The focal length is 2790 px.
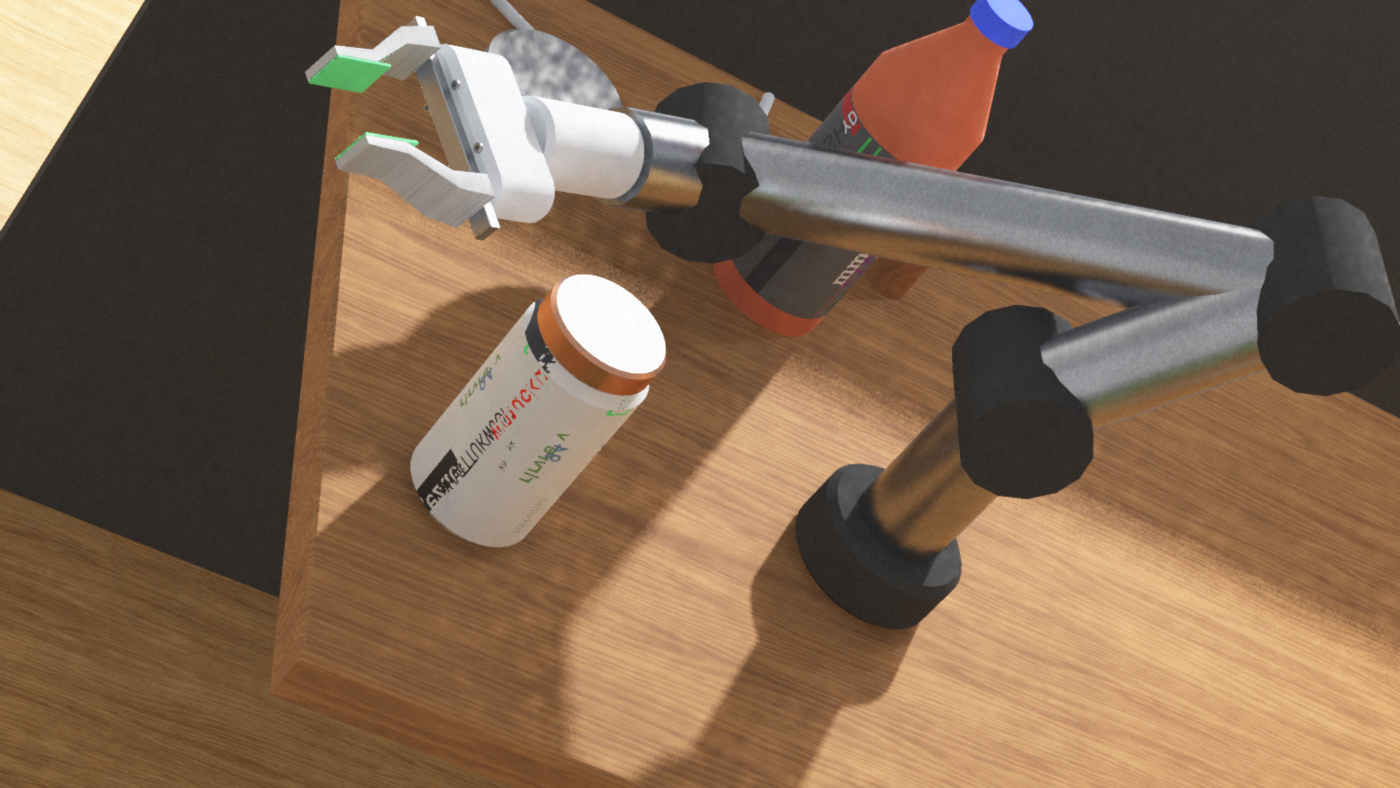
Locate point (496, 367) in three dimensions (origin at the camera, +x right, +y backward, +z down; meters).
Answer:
(-0.088, -1.208, -0.011)

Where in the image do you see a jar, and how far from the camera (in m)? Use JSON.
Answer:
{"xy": [538, 410], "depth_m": 1.194}

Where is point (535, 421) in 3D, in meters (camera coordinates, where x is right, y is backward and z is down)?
(-0.071, -1.197, 0.012)

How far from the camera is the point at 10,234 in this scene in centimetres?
208.9

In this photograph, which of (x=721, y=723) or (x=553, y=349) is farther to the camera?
(x=721, y=723)

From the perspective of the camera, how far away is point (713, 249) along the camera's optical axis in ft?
4.614

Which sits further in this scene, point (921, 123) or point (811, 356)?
point (811, 356)

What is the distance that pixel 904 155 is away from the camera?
142.5 cm

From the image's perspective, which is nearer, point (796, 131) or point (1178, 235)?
point (1178, 235)

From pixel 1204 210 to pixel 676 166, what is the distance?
848mm

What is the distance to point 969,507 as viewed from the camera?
53.14 inches

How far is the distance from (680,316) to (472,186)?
242 millimetres

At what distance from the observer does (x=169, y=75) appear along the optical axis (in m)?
1.994

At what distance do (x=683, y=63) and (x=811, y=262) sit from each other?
216 mm

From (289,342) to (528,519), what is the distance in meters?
0.966

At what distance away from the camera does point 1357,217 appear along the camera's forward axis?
1.293m

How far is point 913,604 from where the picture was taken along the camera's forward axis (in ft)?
4.500

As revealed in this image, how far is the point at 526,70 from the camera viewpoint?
4.806ft
